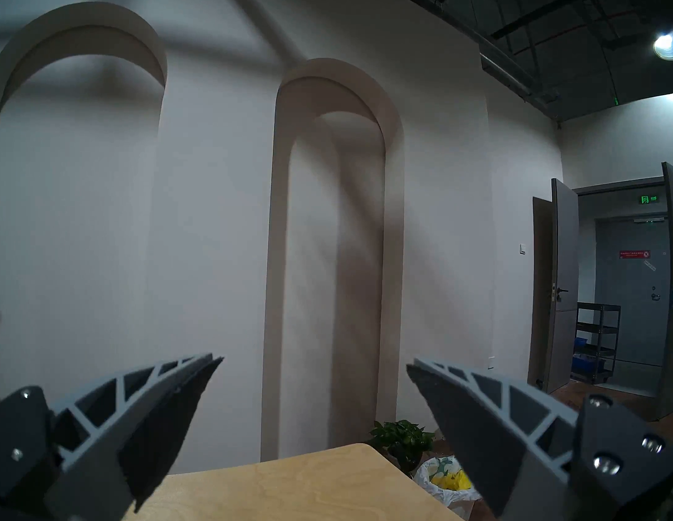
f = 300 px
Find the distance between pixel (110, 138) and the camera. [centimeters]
117.1 cm
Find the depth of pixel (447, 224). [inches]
76.4 in
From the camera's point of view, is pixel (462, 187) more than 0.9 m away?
Yep
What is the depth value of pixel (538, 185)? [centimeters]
309.2 cm
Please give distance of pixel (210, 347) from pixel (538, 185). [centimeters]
349.4 cm
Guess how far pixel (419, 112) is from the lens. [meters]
1.880 m
